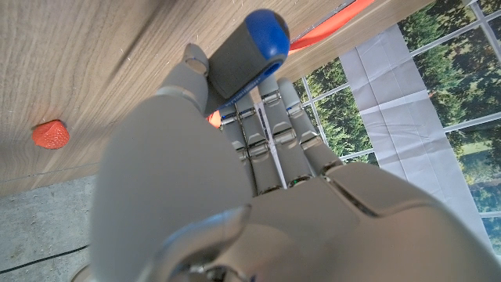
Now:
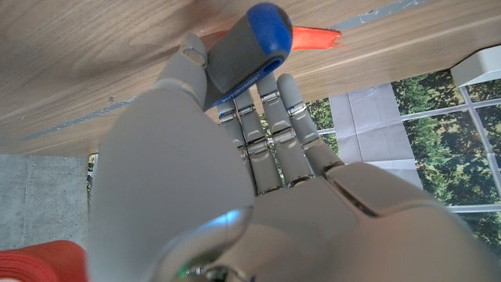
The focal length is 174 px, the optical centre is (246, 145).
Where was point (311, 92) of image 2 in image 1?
[322, 58]
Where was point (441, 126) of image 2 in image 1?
[452, 50]
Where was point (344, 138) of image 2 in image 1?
[358, 88]
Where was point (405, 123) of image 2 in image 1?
[414, 58]
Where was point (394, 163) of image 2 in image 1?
[407, 98]
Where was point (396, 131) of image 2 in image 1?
[407, 69]
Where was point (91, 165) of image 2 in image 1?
hidden
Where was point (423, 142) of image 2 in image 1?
[434, 71]
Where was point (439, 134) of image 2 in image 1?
[450, 58]
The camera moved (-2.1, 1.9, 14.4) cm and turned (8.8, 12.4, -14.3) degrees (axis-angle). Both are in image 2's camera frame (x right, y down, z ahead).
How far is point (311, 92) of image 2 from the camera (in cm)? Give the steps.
In image 1: (322, 58)
Lens distortion: small, but non-square pixels can throw off triangulation
Depth by eye ≈ 43.2 cm
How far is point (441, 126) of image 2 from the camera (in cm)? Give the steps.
In image 1: (452, 50)
Lens distortion: small, but non-square pixels can throw off triangulation
Depth by eye ≈ 39.7 cm
